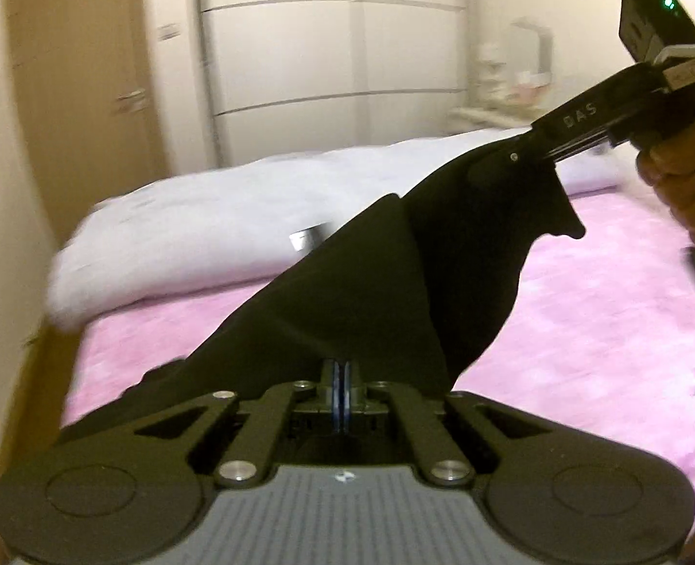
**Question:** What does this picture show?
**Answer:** A gripper camera looks over a bedroom where a black cloth is held up by another gripper in front of a bed with a pink cover and a folded white duvet.

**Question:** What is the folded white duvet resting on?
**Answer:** It is resting on the pink bed cover.

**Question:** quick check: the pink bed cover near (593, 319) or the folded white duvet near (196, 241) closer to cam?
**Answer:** the pink bed cover

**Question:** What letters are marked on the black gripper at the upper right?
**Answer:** The letters "DAS" are marked on it.

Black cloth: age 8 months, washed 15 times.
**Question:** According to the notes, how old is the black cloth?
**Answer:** The black cloth is 8 months old.

